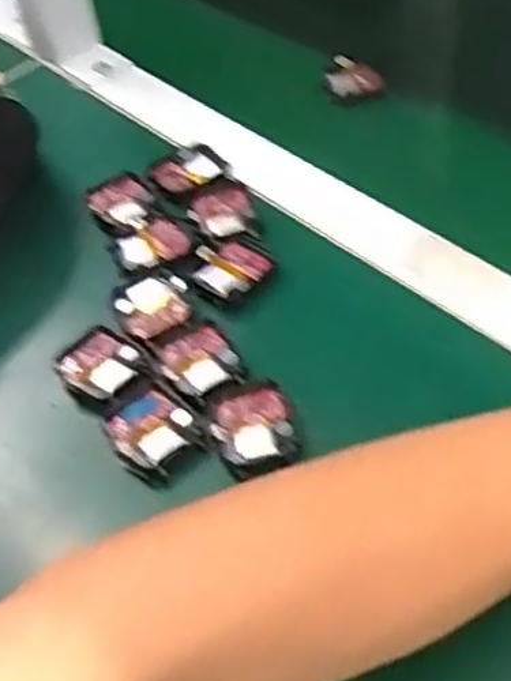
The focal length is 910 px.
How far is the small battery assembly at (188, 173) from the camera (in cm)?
56.3
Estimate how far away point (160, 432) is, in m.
0.42
